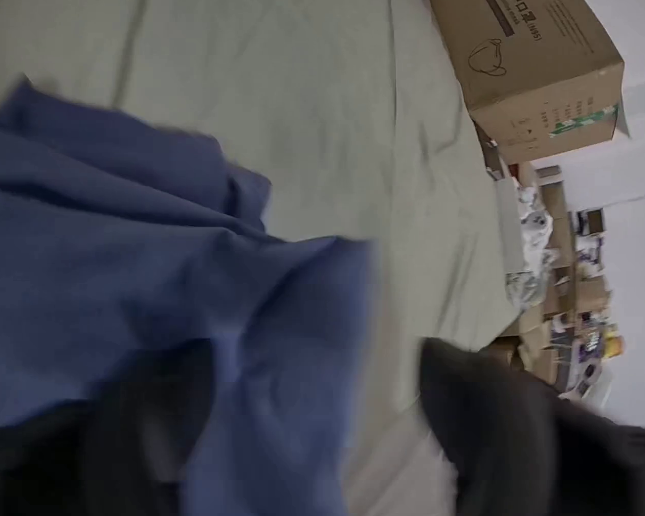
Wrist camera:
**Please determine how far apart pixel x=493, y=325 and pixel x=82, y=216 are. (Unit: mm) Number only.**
751

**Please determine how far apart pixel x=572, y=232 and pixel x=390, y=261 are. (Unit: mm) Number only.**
1910

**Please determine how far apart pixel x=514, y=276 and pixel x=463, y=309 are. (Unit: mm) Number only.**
427

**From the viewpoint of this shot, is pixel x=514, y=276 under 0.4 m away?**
No

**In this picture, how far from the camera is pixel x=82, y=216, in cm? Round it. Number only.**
11

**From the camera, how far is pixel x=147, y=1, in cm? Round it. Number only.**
14

